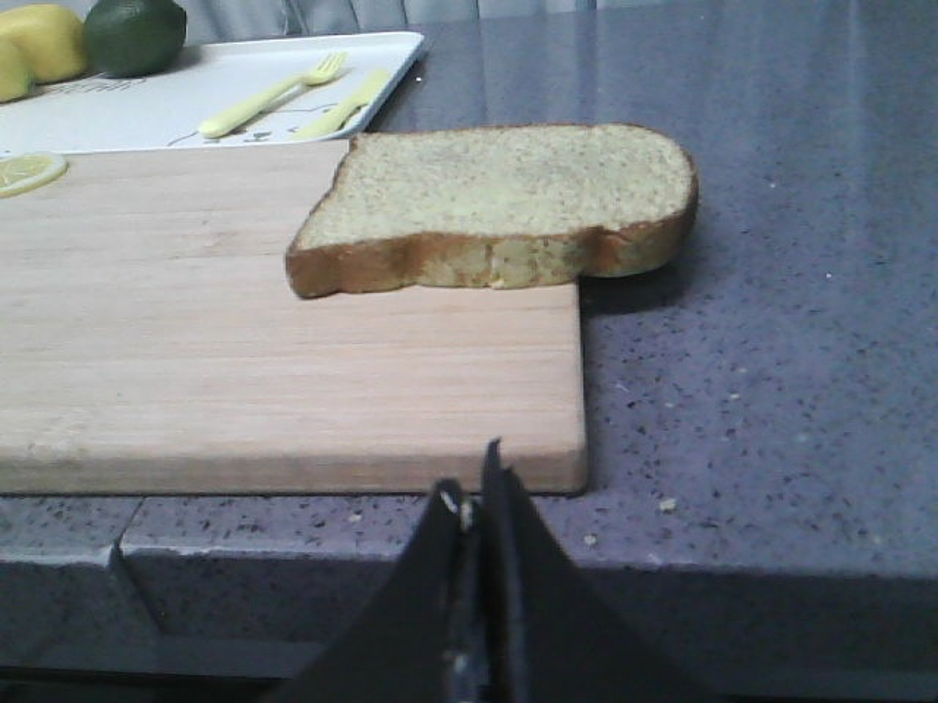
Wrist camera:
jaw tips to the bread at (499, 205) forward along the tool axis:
17 cm
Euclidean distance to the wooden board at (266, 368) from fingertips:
12 cm
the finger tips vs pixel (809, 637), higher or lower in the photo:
higher
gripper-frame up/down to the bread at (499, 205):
up by 2 cm
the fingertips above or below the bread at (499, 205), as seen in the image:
below
